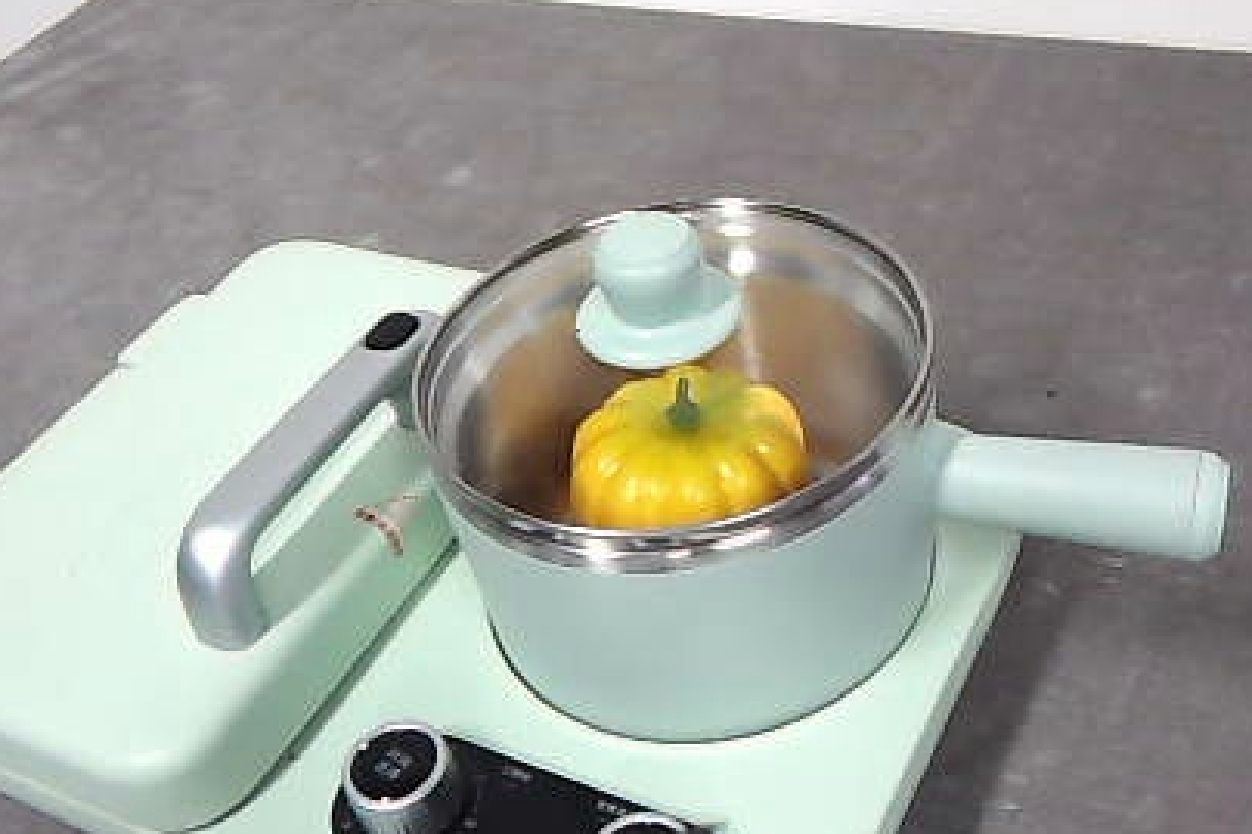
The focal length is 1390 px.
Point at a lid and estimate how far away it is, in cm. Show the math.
Position in the image: (767, 289)
Opposite edges: (428, 438), (929, 322)
Apparent size = √((929 - 428)² + (438 - 322)²) = 514 px
Real size ≈ 15.4 cm
Depth = focal length · real size / apparent size = 1390 · 15.4 / 514 = 41.6 cm
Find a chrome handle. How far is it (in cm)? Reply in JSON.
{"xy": [215, 550], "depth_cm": 43.3}
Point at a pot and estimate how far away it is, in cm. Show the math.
Position in the image: (726, 627)
Opposite edges: (656, 207), (845, 689)
Apparent size = √((845 - 656)² + (689 - 207)²) = 518 px
Real size ≈ 15.6 cm
Depth = focal length · real size / apparent size = 1390 · 15.6 / 518 = 41.9 cm
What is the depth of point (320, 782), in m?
0.445
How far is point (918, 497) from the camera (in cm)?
40.7
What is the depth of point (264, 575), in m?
0.449
